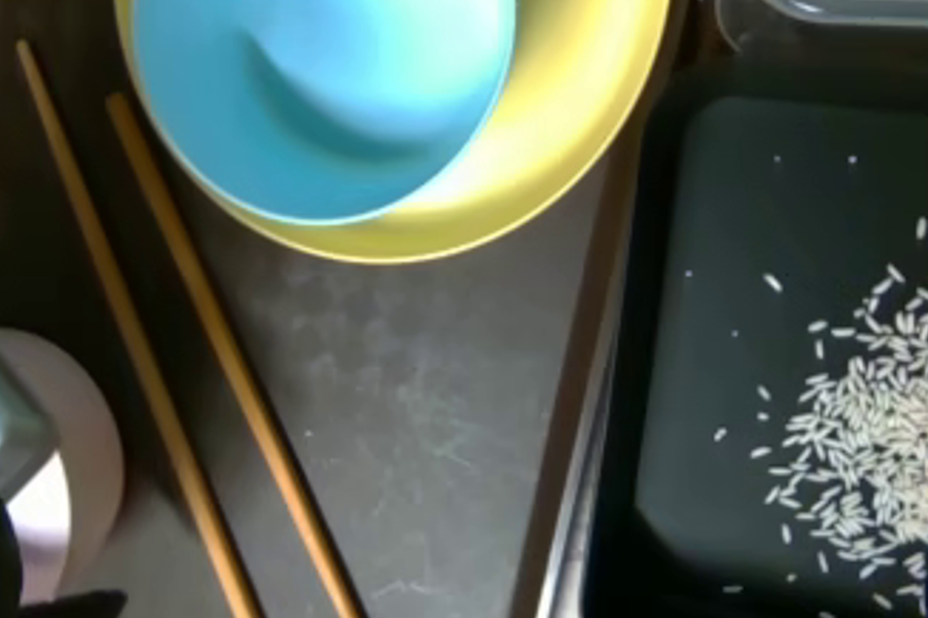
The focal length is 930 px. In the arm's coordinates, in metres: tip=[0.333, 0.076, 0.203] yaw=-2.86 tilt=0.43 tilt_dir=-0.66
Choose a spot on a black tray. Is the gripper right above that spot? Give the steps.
Black tray: at (758, 203)
Where the gripper would land: (629, 299)
Error right in the picture ≈ 0.038 m
Error up in the picture ≈ 0.030 m
Picture right, in the arm's axes = (cos(yaw), sin(yaw)) = (cos(-2.86), sin(-2.86)) = (-0.961, -0.278)
Picture up, in the arm's axes = (-sin(yaw), cos(yaw)) = (0.278, -0.961)
Move = error right × picture right + error up × picture up = 0.038 × (-0.961, -0.278) + 0.030 × (0.278, -0.961) = (-0.028, -0.039) m
Goal = tip + move = (0.333, 0.076) + (-0.028, -0.039) = (0.305, 0.037) m
Distance to move = √((-0.028)² + (-0.039)²) = 0.048 m
Lined up (within 0.02 m)? 0.048 ≥ 0.02, so no
